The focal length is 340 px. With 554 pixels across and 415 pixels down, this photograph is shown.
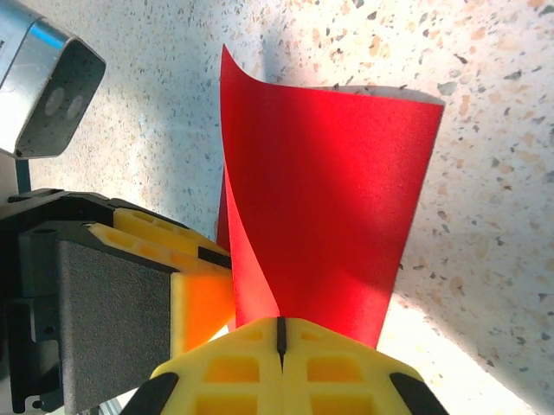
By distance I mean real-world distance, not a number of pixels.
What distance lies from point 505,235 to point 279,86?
0.086m

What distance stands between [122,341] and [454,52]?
0.128 metres

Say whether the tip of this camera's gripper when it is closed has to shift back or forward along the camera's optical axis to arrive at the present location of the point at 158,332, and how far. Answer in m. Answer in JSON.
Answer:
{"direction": "forward", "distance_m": 0.018}

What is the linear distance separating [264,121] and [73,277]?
0.082 meters

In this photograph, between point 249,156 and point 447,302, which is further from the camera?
point 249,156

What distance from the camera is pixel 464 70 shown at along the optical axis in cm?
8.3

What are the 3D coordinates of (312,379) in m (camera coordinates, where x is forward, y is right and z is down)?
(0.069, 0.007, 0.034)

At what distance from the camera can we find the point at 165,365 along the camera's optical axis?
0.215 ft

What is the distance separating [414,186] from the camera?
0.094m

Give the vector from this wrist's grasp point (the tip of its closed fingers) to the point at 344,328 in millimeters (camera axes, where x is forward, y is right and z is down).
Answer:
(19, 20, 5)

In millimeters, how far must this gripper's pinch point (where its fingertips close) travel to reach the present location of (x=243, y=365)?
25

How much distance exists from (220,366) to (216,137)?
11.6 cm

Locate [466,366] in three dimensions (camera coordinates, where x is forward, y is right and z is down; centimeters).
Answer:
(9.1, 5.1, 4.2)

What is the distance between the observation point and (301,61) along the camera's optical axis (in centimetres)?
12.0

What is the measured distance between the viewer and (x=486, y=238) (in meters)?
0.084

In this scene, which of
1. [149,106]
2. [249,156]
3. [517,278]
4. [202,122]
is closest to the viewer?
[517,278]

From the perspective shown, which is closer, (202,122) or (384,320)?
(384,320)

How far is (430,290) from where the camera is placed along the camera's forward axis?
0.096 m

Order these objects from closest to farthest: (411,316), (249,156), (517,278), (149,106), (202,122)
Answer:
(517,278) → (411,316) → (249,156) → (202,122) → (149,106)

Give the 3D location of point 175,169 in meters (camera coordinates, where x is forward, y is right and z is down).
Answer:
(0.196, -0.060, -0.024)

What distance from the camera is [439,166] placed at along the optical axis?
90mm

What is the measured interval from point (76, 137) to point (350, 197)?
332 millimetres

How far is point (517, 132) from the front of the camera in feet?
0.253

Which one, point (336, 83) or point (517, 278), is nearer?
point (517, 278)

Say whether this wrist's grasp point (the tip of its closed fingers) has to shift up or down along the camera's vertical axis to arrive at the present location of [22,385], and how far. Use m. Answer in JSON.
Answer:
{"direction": "down", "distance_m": 0.023}

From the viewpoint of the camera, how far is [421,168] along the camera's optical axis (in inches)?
3.65

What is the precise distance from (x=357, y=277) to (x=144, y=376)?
78 millimetres
